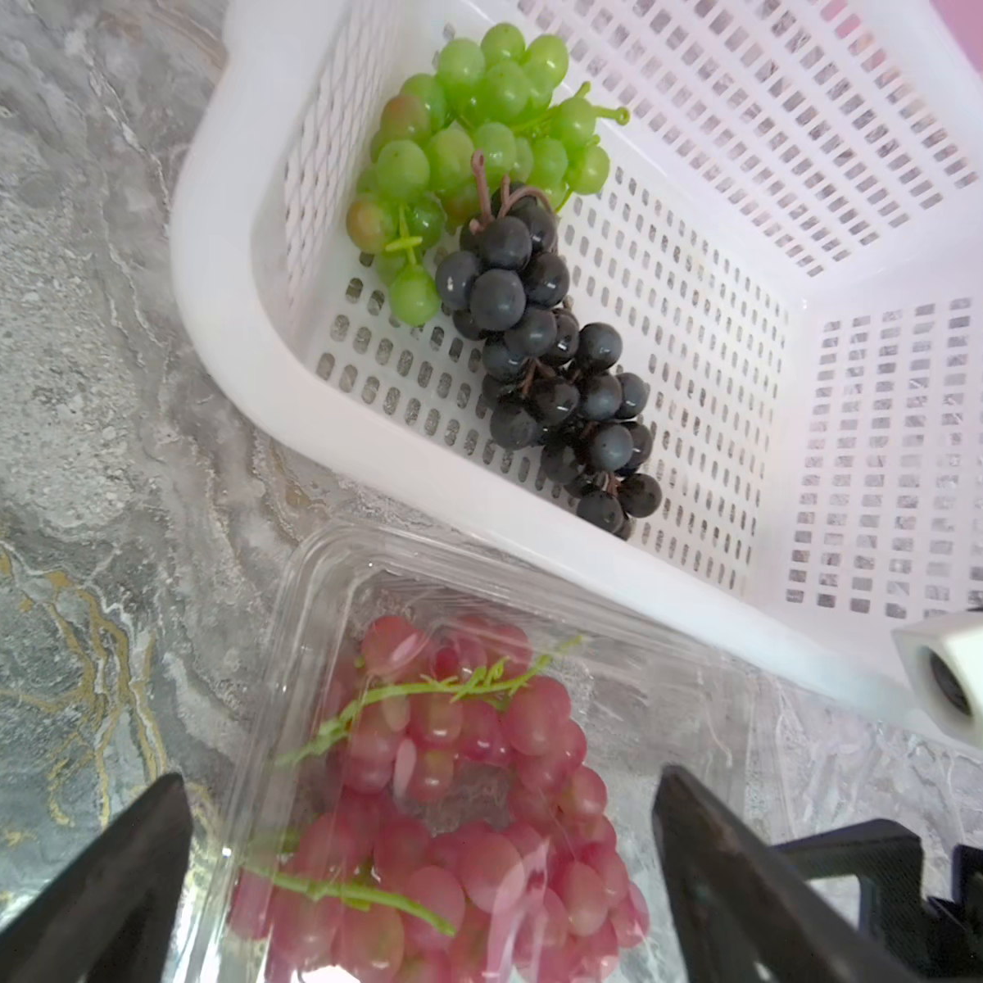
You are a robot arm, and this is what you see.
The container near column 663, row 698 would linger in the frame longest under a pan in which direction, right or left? Right.
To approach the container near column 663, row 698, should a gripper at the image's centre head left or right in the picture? Right.
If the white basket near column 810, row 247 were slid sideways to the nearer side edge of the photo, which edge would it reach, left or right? Right.
